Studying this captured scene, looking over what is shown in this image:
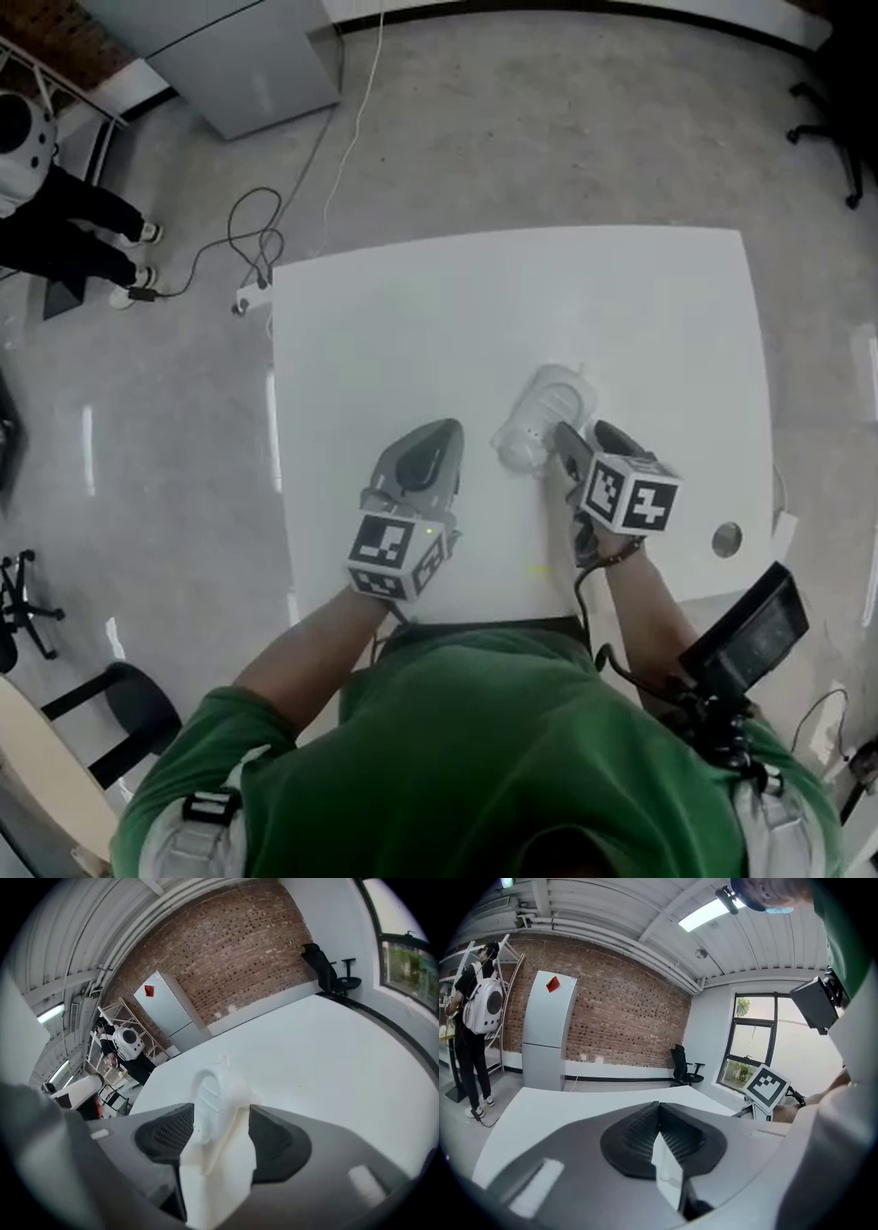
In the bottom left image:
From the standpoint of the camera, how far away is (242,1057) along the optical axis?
0.249m

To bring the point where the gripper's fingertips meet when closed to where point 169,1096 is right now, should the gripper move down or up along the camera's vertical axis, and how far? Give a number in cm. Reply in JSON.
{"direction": "down", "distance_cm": 7.9}

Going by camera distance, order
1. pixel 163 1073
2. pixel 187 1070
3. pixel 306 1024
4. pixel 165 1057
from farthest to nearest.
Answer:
pixel 165 1057, pixel 163 1073, pixel 187 1070, pixel 306 1024

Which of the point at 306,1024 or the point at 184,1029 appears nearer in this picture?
the point at 306,1024

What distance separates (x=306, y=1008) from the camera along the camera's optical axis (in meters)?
0.248

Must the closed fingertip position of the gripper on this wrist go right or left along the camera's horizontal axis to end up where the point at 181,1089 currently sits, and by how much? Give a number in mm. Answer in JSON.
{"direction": "left", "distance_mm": 111}

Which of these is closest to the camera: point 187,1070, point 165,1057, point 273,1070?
point 273,1070

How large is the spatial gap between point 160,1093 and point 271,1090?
34.6 centimetres

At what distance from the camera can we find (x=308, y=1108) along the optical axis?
112 mm

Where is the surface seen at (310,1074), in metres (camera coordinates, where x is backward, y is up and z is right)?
(-0.141, -0.036, 0.150)

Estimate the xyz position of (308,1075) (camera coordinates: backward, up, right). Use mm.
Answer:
(-143, -37, 147)

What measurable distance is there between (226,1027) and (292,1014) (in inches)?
72.89

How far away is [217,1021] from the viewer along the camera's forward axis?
6.534 ft

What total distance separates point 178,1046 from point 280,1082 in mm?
1715

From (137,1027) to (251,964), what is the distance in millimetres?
2581

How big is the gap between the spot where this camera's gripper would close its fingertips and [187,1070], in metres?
0.243

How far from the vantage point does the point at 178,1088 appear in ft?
0.936

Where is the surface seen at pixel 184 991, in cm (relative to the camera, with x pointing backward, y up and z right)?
(-163.7, 111.0, -66.9)

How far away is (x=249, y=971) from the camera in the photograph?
1.417 meters

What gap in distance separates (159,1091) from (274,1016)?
465 millimetres

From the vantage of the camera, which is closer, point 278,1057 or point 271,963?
point 278,1057

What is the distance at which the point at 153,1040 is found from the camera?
212.7cm

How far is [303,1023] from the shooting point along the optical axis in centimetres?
21.8

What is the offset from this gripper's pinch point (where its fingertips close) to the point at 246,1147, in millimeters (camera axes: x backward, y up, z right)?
(-7, -80, 42)

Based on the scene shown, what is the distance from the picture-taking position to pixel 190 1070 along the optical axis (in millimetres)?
321

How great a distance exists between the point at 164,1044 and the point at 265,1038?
2.554 meters

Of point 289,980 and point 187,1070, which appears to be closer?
point 187,1070
